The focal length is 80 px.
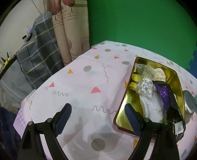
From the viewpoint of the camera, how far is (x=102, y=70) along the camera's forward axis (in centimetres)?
26.7

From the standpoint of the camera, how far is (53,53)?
1.823ft

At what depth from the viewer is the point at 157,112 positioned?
0.123m

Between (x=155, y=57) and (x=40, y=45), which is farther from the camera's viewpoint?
(x=40, y=45)

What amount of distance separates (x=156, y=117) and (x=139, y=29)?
446 millimetres

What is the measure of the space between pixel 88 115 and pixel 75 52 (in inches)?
14.82

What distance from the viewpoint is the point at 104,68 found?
0.274 meters

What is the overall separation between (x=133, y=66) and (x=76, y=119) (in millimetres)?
210

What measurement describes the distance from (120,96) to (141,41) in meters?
0.385

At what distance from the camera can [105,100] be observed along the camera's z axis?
18.9 centimetres

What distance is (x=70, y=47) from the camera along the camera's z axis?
0.381m

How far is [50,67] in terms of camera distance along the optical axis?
1.784 ft

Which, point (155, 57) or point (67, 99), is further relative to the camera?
point (155, 57)

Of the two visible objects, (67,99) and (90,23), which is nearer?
(67,99)

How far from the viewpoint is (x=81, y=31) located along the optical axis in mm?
397

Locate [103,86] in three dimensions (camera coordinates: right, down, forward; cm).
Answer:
(1.6, 0.8, 21.9)

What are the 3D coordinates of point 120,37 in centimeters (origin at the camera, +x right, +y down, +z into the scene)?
(14.4, -30.8, 41.8)
